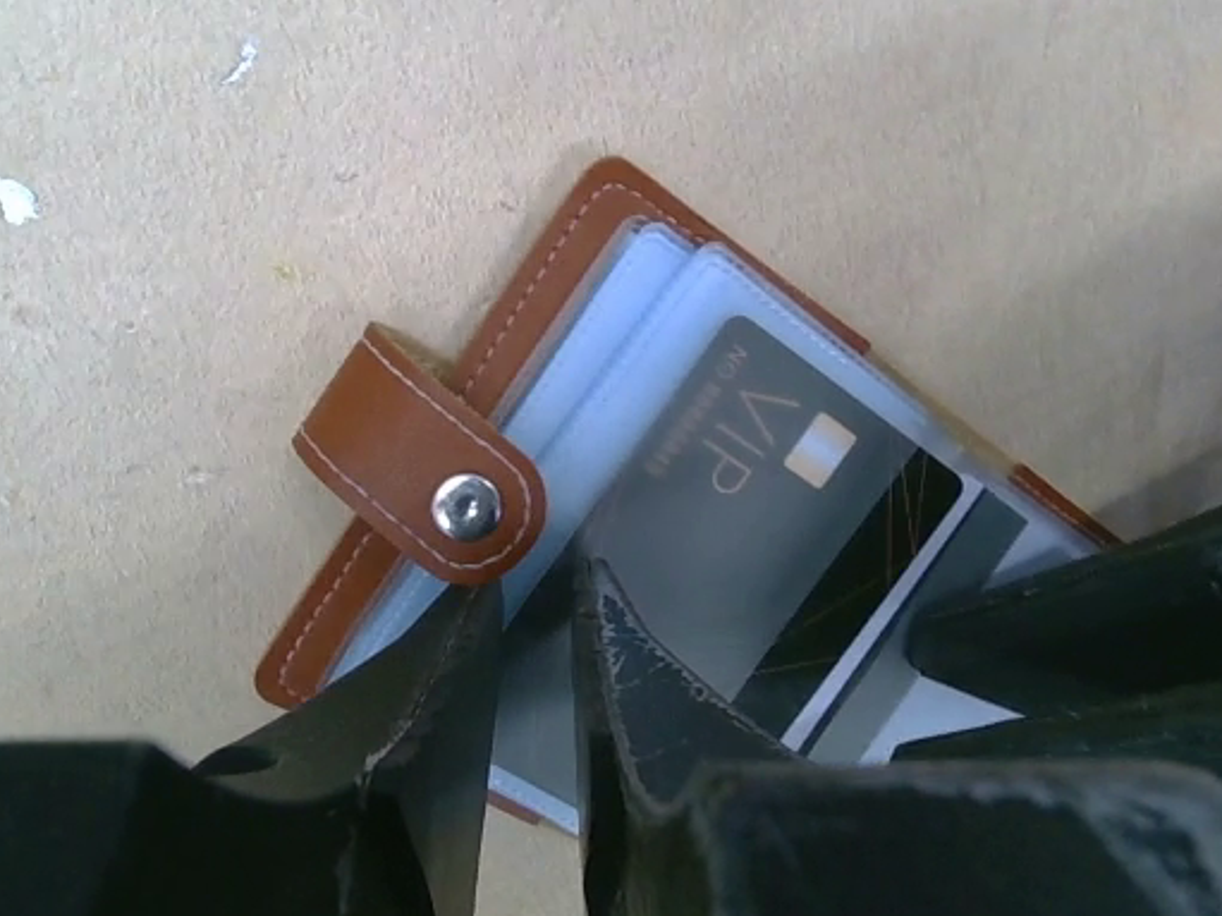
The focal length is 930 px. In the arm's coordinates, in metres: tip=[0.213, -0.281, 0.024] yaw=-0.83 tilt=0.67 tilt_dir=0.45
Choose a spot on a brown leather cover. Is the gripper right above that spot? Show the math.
Brown leather cover: pixel (386, 434)
Going straight down, the gripper lands at: (533, 579)
Error right in the image ≈ -0.023 m
Error up in the image ≈ 0.027 m
Image right, in the arm's axes = (cos(yaw), sin(yaw)) = (cos(-0.83), sin(-0.83)) = (0.675, -0.738)
Image up, in the arm's axes = (-sin(yaw), cos(yaw)) = (0.738, 0.675)
Move = error right × image right + error up × image up = -0.023 × (0.675, -0.738) + 0.027 × (0.738, 0.675) = (0.004, 0.035) m
Goal = tip + move = (0.213, -0.281) + (0.004, 0.035) = (0.217, -0.246) m
Distance to move = √(0.004² + 0.035²) = 0.035 m
Lined up (within 0.02 m)? 0.035 ≥ 0.02, so no
